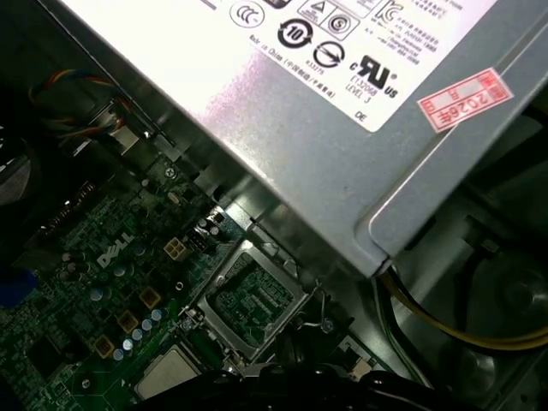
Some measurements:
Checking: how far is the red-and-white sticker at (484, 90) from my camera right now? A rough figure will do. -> The distance from the camera to the red-and-white sticker at (484, 90) comes out to 6 cm.
